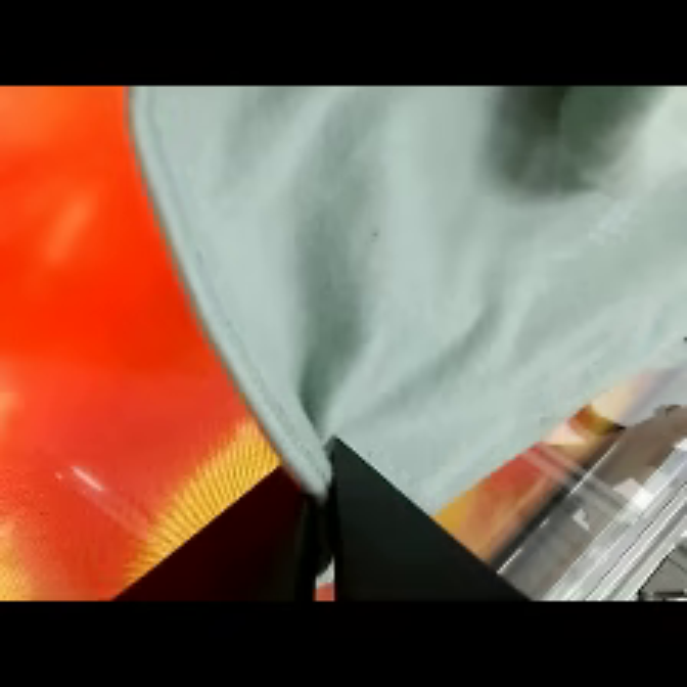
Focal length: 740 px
(1) At what distance from the camera does the spot at column 636, row 581 appear? Use mm.
Solution: about 485 millimetres
(2) What distance separates the spot at column 584, row 581 from the camera? Use mm.
Solution: about 433 millimetres
(3) How far does the camera sit from the spot at column 611, row 559? Use mm.
Solution: about 460 millimetres
(4) Compute the depth of the spot at column 571, row 578 in camera coordinates. Use mm.
Solution: about 428 millimetres
(5) How far away does the spot at column 667, row 501 sit from the point where this was shot? Use mm.
Solution: about 482 millimetres
(6) Estimate the real-world distance between the spot at column 636, row 581 and the spot at column 667, row 501. Use mm.
Solution: about 56 millimetres
(7) How far does the spot at column 584, row 581 sit from the spot at column 611, row 559? Use mm.
Solution: about 38 millimetres
